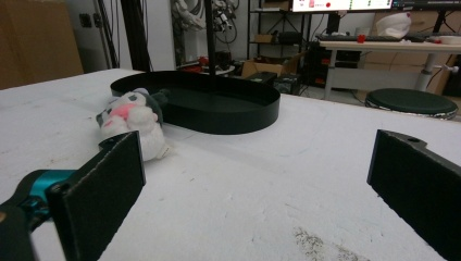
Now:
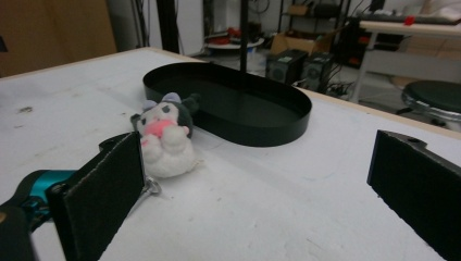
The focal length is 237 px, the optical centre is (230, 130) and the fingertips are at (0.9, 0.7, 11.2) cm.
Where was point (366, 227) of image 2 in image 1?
[344, 188]
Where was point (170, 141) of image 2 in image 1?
[136, 120]
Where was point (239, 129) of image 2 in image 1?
[211, 119]
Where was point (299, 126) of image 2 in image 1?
[269, 111]
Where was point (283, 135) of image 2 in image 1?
[256, 120]
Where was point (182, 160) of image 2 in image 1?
[150, 141]
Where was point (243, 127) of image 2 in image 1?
[214, 116]
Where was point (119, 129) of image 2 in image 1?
[84, 131]
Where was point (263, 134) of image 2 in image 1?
[236, 121]
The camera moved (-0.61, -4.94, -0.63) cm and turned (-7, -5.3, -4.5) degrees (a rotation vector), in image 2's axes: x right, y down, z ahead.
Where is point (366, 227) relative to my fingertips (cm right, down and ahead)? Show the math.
In image 1: (344, 188)
Lens distortion: small
With the camera's turn undone = (344, 188) rotated by (7, 5.3, 4.5) degrees = (365, 170)
Shift in y = 170 − 227 = -57 px
Pixels from centre = 170 − 130 = 40 px
Depth = (focal length × move down − pixels from centre × move ahead) ÷ shift = (237 × (-4.94) − 40 × (-0.63)) ÷ (-57) = (-1170.78 − (-25.2)) ÷ (-57) = -1145.58 ÷ (-57) = 20.1 cm
Right of the camera ≈ 11.7 cm
Down from the camera ≈ 8.3 cm
From the fingertips = (right, down, depth) − fingertips = (11.7, 8.3, 20.1) − (0.9, 0.7, 11.2) = (10.8, 7.6, 8.9) cm
Is that point where the fingertips would close? no
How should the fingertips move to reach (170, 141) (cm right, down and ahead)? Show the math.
In image 1: (136, 120)
Lens distortion: small
With the camera's turn undone = (136, 120) rotated by (7, 5.3, 4.5) degrees = (162, 85)
Shift in y = 85 − 141 = -56 px
Pixels from centre = 85 − 130 = -45 px
Depth = (focal length × move down − pixels from centre × move ahead) ÷ shift = (237 × (-4.94) − (-45) × (-0.63)) ÷ (-56) = (-1170.78 − 28.35) ÷ (-56) = -1199.13 ÷ (-56) = 21.4 cm
Right of the camera = (x − centre x) × depth ÷ focal length = (170 − 230) × 21.4 ÷ 237 = -5.4 cm
Down from the camera = (y − centre y) × depth ÷ focal length = (141 − 130) × 21.4 ÷ 237 = 1.0 cm
From the fingertips = (right, down, depth) − fingertips = (-5.4, 1.0, 21.4) − (0.9, 0.7, 11.2) = (-6.3, 0.3, 10.2) cm
Is that point where the fingertips would close? no
